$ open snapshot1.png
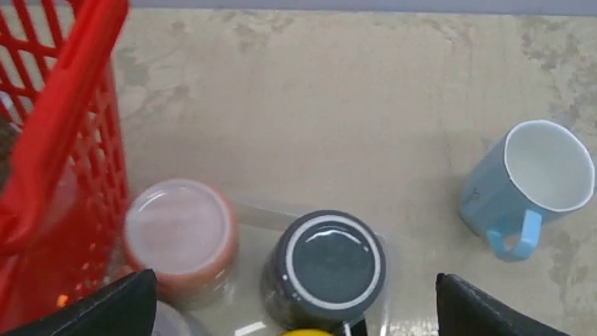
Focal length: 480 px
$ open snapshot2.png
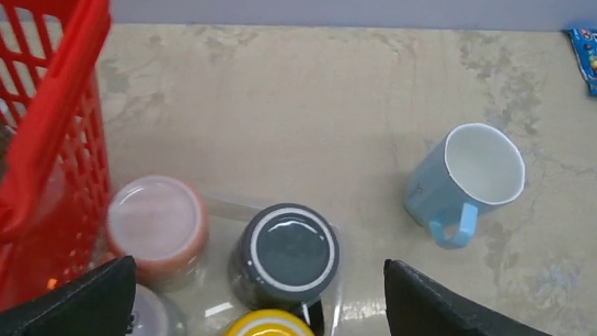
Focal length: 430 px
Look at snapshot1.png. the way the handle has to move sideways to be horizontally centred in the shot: left.
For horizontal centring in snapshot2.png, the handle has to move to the left.
